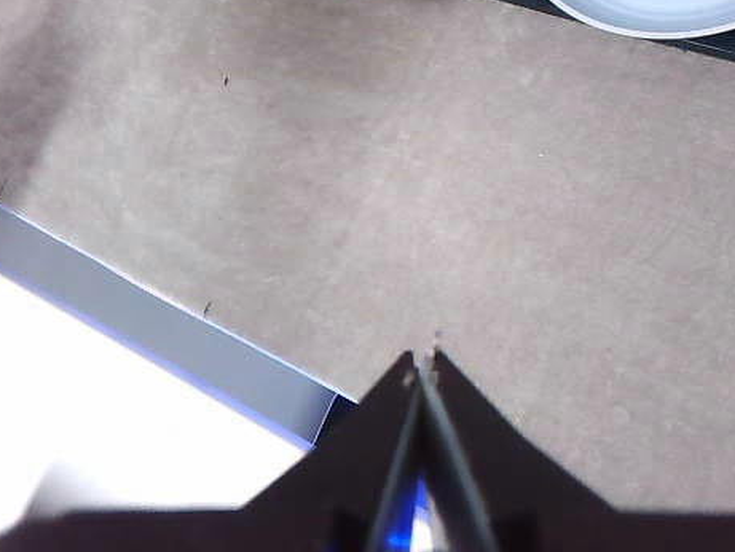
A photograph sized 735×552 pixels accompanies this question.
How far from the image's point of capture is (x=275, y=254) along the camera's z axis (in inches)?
18.17

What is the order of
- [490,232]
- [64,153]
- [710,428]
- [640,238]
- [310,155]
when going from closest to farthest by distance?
[710,428], [640,238], [490,232], [310,155], [64,153]

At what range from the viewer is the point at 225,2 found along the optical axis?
1.664ft

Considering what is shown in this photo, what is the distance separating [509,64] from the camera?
1.349 ft

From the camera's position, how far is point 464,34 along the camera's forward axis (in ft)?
1.40

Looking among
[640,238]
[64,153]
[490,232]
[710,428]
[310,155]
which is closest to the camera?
[710,428]

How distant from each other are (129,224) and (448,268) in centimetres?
23.8

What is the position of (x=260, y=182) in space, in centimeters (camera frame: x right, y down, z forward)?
(-7.0, -6.1, 47.4)

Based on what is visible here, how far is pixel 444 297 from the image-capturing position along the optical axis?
1.344 ft

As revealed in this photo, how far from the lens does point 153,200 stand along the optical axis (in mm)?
509

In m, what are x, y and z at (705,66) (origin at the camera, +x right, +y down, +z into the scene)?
(0.179, -0.111, 0.364)

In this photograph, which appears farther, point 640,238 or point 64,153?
point 64,153

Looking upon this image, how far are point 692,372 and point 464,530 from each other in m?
0.30

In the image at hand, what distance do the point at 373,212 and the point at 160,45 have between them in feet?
0.72

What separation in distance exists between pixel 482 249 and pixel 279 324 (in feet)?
0.45

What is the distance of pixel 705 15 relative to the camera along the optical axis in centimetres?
35.6

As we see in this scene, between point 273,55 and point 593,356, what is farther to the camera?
point 273,55

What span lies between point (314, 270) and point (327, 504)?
0.37 metres

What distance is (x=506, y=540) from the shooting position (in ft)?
0.23

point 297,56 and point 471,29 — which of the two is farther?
point 297,56

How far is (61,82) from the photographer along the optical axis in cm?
56.4

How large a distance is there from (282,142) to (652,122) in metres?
0.23

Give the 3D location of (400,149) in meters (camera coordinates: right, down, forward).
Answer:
(0.020, -0.077, 0.433)
